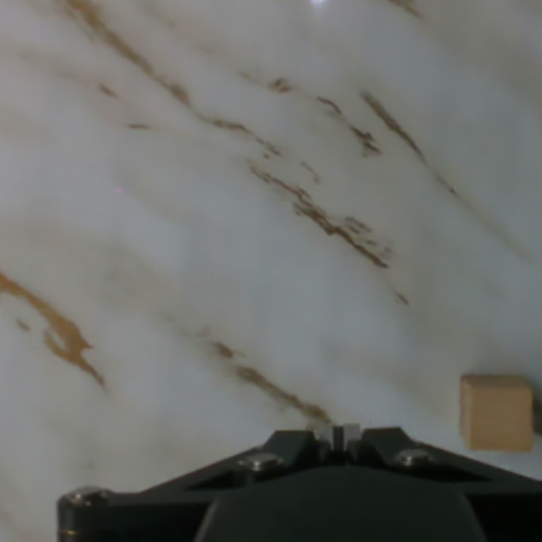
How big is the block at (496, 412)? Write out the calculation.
True size ≈ 3.4 cm
Opposite edges: (495, 449), (498, 376)
Size in pixels = √((498 − 495)² + (449 − 376)²) = 73 px
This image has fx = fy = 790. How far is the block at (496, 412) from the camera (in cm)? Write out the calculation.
Distance from the camera = focal length × true size / size in pixels = 790 × 3.4 / 73 = 36.8 cm
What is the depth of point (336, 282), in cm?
40.5
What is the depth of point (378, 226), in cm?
40.5
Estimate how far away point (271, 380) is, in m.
0.403
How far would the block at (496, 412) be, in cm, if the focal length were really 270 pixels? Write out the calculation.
Distance from the camera = focal length × true size / size in pixels = 270 × 3.4 / 73 = 12.6 cm
